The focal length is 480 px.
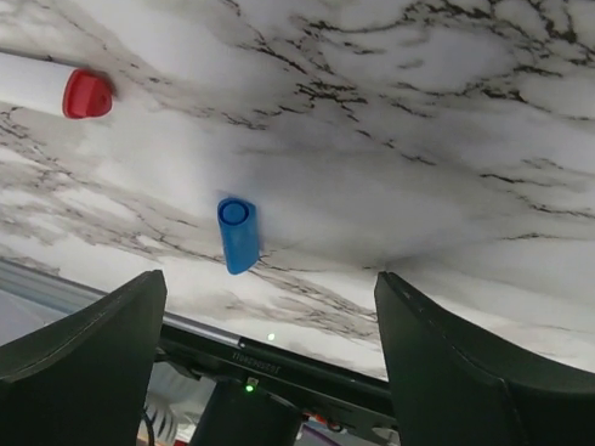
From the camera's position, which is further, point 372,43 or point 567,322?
point 567,322

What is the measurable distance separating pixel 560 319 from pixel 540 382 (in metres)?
0.084

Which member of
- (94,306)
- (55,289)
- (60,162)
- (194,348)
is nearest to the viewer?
(94,306)

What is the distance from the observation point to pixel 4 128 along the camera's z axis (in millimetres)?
169

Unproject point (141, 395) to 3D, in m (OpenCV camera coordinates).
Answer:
(-0.043, 0.047, 0.130)

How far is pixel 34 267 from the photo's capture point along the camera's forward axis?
326 mm

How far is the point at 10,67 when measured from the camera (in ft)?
0.411

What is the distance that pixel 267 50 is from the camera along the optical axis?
0.318 feet

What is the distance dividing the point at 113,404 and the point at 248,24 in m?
0.090

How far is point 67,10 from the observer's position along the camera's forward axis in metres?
0.108

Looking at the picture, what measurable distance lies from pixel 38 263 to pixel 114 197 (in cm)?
17.1

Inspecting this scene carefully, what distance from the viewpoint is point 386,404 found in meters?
0.272

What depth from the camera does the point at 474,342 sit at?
89 mm

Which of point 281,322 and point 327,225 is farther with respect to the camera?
point 281,322

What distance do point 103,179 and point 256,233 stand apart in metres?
0.062

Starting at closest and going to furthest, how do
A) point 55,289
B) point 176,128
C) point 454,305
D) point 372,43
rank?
point 372,43, point 176,128, point 454,305, point 55,289

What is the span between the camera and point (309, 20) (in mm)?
88

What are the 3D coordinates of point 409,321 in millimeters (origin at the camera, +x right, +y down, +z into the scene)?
(27, 24, 115)

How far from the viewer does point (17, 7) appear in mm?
114

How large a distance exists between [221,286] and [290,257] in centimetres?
6.2

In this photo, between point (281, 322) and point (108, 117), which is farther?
point (281, 322)

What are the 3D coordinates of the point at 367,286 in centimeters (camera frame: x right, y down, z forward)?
(2.4, 2.2, 16.5)

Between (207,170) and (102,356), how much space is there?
6.1 centimetres
